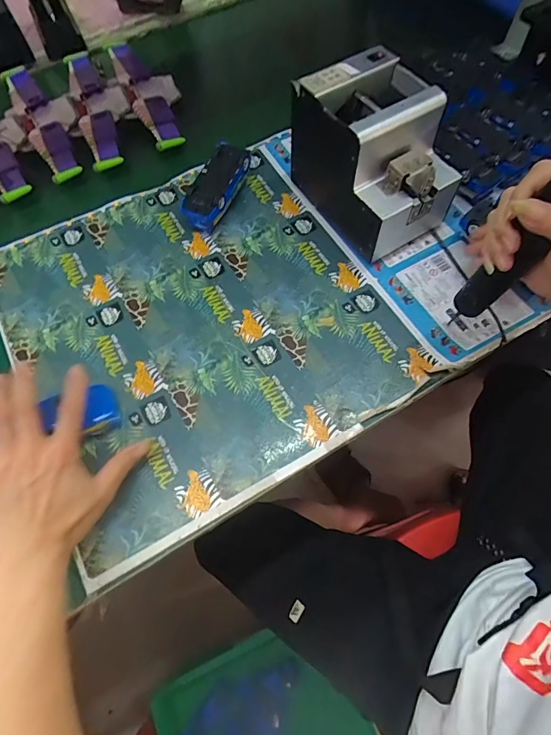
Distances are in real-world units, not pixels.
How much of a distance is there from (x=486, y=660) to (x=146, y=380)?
0.435m

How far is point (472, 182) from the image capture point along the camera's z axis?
1.756 feet

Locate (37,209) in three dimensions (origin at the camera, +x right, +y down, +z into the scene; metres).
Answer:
(-0.368, -0.244, 0.636)

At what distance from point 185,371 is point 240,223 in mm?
234

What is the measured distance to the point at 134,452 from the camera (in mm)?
408

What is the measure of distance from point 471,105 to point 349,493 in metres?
0.770

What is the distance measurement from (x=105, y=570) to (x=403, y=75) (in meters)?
0.616

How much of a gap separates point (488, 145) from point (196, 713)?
115.7 centimetres

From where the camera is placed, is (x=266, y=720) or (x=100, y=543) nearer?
(x=100, y=543)

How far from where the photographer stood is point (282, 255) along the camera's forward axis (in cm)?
55.0

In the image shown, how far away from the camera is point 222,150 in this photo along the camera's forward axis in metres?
0.568

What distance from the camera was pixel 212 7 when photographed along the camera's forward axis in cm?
89.5

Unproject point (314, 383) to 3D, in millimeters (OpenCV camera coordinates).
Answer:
(45, 18, 464)

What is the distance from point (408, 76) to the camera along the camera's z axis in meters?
0.466

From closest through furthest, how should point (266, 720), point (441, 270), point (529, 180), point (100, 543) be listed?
point (529, 180)
point (100, 543)
point (441, 270)
point (266, 720)

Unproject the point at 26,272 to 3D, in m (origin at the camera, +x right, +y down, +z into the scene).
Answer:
(-0.329, -0.125, 0.542)

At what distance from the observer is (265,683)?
34.54 inches

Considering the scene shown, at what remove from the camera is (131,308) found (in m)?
0.517

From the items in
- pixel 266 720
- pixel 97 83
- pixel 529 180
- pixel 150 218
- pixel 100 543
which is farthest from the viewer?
pixel 266 720

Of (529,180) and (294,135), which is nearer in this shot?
(529,180)

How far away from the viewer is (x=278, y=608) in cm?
55.3

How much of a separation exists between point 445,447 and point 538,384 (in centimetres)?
43.7

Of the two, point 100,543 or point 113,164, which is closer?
point 100,543
